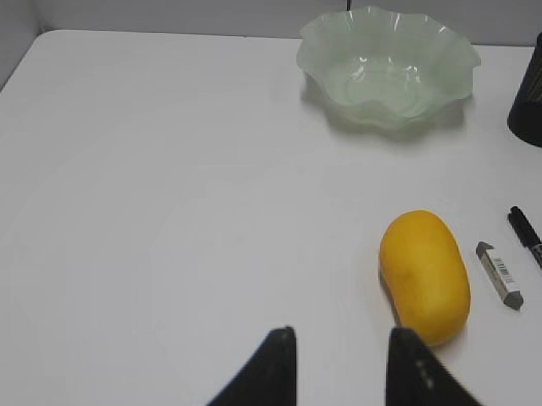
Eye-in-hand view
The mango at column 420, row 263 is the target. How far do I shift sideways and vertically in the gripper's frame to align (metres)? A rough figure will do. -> right by 0.06 m, down by 0.08 m
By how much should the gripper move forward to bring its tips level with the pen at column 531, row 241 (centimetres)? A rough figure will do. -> 33 cm
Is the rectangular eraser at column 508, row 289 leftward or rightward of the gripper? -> right
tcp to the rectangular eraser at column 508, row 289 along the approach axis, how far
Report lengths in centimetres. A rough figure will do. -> 27 cm
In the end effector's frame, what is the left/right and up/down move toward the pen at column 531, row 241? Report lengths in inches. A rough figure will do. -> right by 7 in, down by 4 in
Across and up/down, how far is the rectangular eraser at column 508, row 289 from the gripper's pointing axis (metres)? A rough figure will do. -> right by 0.14 m, down by 0.12 m
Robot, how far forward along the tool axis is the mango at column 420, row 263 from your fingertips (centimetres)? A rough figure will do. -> 25 cm
